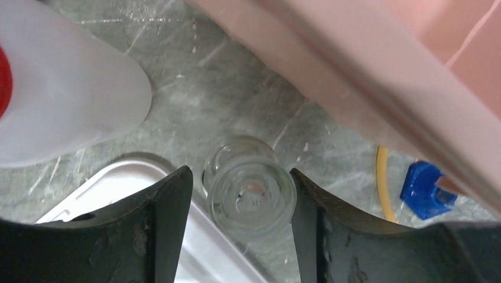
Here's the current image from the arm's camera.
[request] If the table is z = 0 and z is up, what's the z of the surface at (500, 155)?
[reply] Its height is 14.7 centimeters.
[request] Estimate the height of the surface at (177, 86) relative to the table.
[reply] It's 0.0 centimeters up.
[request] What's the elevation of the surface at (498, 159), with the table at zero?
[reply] Its height is 14.6 centimeters.
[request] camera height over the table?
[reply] The camera is at 19.0 centimeters.
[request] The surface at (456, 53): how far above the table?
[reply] It's 4.3 centimeters up.
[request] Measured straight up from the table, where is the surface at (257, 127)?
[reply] It's 0.0 centimeters up.
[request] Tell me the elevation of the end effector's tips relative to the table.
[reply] The tips are 4.6 centimeters up.
